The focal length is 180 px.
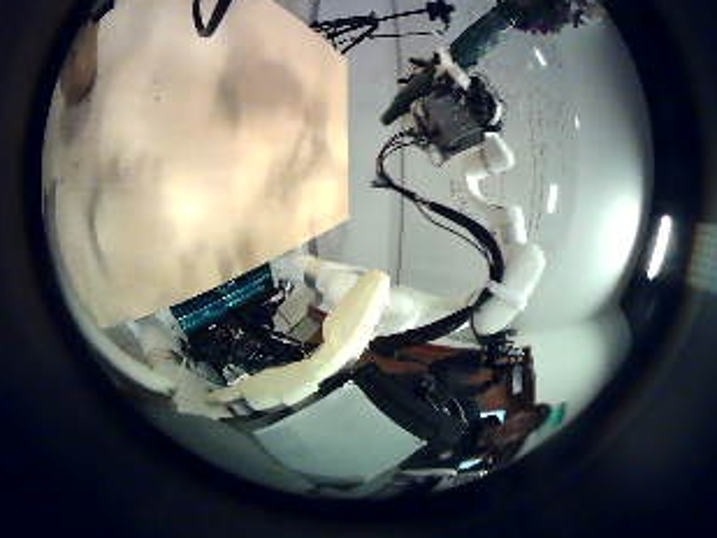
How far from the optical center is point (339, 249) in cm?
157.3

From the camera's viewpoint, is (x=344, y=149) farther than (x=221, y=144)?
Yes

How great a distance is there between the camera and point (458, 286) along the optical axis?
131.2cm

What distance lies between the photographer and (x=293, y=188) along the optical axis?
463 millimetres

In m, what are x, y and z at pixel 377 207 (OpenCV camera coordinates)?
(0.135, -0.428, 1.214)

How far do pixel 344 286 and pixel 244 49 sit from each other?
24.20 inches

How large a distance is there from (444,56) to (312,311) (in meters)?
2.093

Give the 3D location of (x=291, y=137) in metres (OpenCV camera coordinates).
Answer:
(-0.200, -0.345, 0.376)

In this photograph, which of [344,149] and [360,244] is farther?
[360,244]

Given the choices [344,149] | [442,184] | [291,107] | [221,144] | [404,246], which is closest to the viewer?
[221,144]

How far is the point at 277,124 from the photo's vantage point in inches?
12.48

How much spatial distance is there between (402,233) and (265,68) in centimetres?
120.9

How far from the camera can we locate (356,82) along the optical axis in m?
0.717

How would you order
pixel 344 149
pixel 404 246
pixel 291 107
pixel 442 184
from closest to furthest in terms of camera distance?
pixel 291 107, pixel 344 149, pixel 442 184, pixel 404 246

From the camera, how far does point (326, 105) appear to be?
0.424 metres

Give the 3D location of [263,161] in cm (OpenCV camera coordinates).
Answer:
(-24.2, -23.7, 34.0)

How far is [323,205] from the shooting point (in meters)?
0.618

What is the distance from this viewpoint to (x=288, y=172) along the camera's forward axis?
1.389 feet

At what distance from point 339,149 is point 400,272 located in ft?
3.519

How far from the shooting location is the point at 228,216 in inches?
12.94

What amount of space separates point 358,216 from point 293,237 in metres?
0.862

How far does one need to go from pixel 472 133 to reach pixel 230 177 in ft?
1.459

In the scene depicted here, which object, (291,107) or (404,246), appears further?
(404,246)
